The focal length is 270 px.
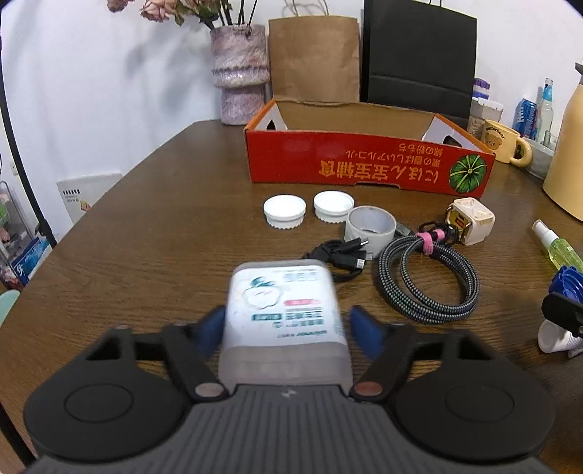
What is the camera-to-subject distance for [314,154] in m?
0.309

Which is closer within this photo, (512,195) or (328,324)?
(328,324)

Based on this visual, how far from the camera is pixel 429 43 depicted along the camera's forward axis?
40.8 cm

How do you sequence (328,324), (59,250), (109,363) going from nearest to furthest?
(109,363) → (328,324) → (59,250)

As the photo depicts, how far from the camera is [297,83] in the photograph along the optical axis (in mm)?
553

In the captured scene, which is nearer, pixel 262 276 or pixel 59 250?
pixel 262 276

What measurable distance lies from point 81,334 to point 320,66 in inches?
25.04

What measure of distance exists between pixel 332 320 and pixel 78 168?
3.753 ft

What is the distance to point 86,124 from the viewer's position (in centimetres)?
69.1

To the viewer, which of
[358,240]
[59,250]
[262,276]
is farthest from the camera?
[59,250]

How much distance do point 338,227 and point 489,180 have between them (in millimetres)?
336

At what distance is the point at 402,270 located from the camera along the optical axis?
19.2 centimetres

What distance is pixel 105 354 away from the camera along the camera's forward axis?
71mm

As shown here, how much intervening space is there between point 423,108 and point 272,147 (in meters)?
0.421

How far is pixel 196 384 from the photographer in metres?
0.061

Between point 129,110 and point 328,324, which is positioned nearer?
point 328,324

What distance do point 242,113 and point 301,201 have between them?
0.405 metres

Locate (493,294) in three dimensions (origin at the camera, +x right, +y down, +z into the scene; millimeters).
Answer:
(181, 45, 190)

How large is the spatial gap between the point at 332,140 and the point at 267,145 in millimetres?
77

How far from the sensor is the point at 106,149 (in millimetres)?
757

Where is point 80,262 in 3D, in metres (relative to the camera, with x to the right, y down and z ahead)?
(-0.229, 0.021, 0.233)

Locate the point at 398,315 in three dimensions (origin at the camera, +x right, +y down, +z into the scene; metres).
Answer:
(0.079, 0.053, 0.183)

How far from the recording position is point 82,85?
1.962 feet
